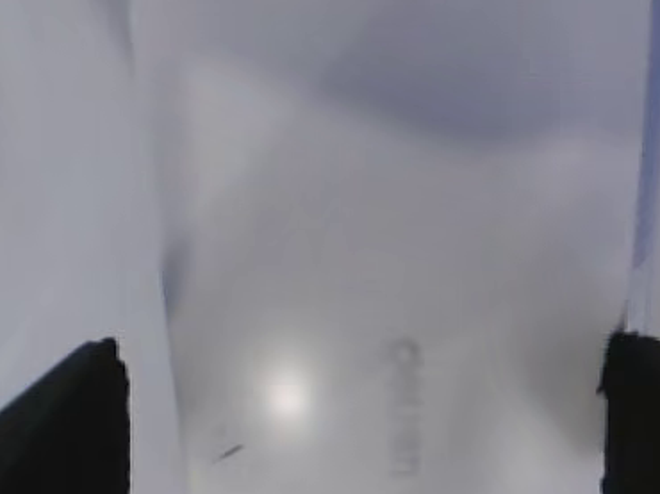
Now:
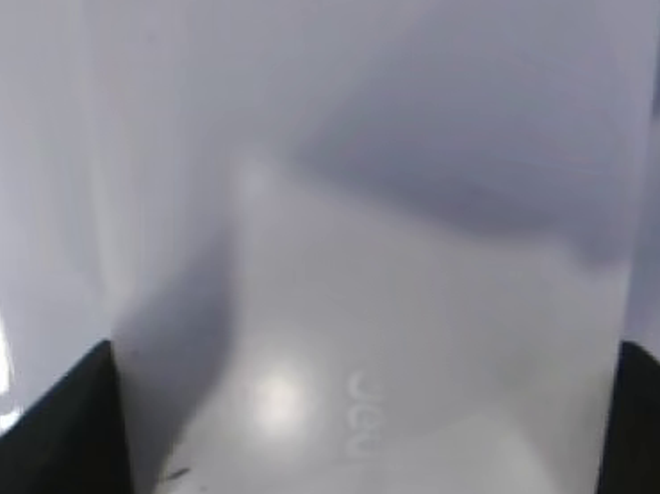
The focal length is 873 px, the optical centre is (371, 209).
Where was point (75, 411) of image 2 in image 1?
on the gripper
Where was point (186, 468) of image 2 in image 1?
moved
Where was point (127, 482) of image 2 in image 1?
on the gripper
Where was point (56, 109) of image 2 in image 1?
out of view
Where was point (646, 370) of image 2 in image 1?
on the gripper
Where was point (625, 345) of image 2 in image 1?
on the gripper
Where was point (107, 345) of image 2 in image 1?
on the gripper
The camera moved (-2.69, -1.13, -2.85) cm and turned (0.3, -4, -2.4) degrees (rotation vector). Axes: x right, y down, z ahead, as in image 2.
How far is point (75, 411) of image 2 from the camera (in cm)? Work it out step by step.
Same point in image 1: it moves with the camera, so can't triangulate
Depth ≈ 9.5 cm
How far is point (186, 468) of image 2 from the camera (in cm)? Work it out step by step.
Same point in image 1: it moved, so can't triangulate
Depth ≈ 11.1 cm
